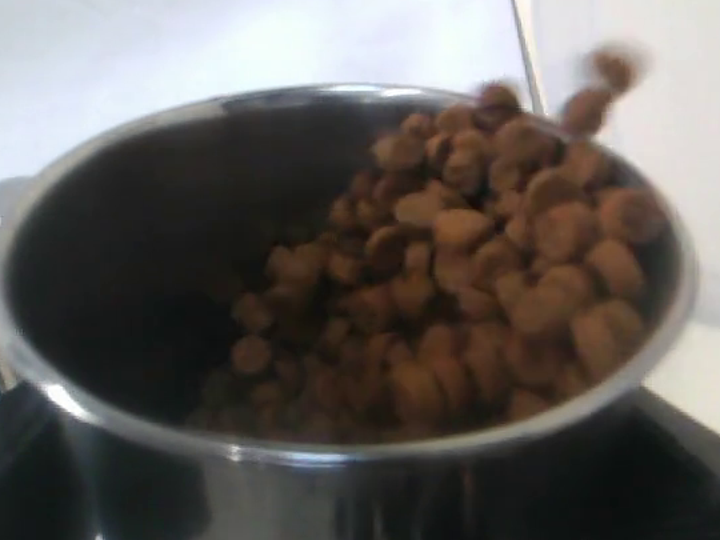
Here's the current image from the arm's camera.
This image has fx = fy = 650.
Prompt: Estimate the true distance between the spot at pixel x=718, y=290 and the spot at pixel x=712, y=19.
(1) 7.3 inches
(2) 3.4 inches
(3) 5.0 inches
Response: 3

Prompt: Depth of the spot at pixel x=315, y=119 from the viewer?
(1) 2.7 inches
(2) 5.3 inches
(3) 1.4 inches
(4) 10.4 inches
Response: 2

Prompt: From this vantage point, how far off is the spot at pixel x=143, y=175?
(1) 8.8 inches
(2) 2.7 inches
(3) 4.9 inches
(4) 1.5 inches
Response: 3

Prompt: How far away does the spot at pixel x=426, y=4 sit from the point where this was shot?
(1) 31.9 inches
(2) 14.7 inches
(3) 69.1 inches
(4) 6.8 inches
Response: 2

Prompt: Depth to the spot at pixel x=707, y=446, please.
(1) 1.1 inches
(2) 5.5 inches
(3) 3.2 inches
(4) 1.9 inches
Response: 3

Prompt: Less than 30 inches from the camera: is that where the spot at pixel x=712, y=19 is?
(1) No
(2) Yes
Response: 2

